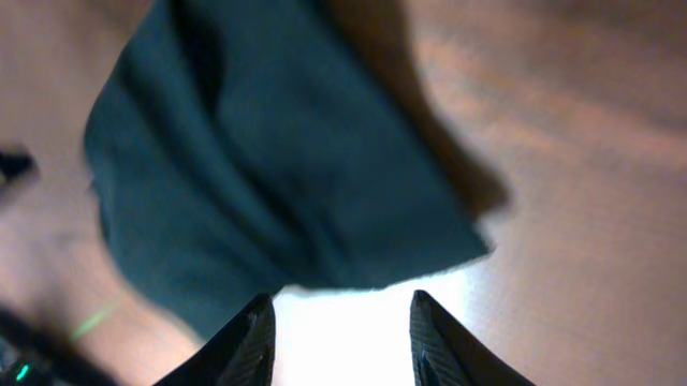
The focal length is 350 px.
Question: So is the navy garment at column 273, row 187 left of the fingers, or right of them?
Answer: left

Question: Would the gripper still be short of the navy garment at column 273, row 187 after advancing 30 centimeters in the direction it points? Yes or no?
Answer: no

